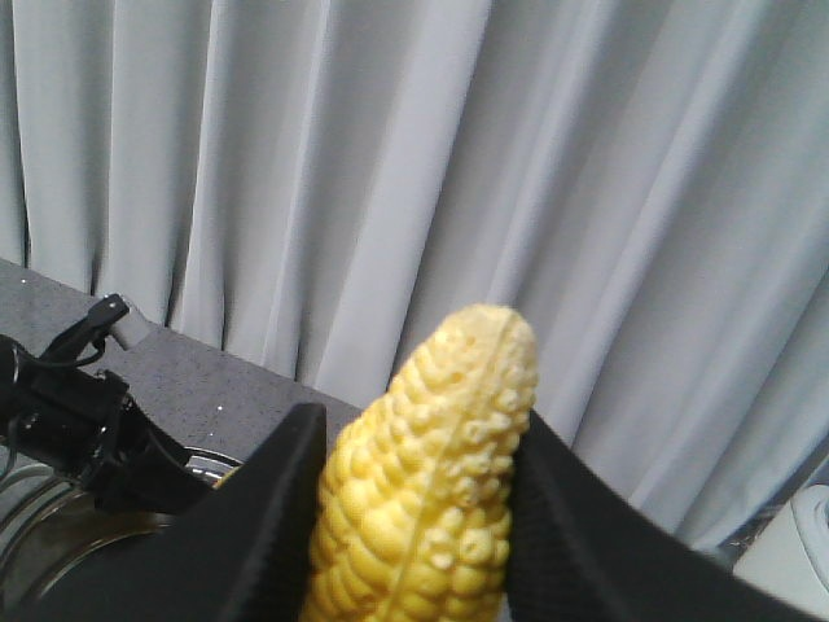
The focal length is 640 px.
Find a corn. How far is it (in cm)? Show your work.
Position in the image: (409, 547)
Endpoints: (333, 453), (507, 481)
Apparent size = √((507 − 333)² + (481 − 453)²) = 176 px
Real size ≈ 2.8 cm
Depth = focal length × real size ÷ apparent size = 640 × 2.8 ÷ 176 = 10.2 cm
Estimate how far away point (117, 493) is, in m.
0.43
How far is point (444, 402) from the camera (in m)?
0.10
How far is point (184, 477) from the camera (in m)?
0.47
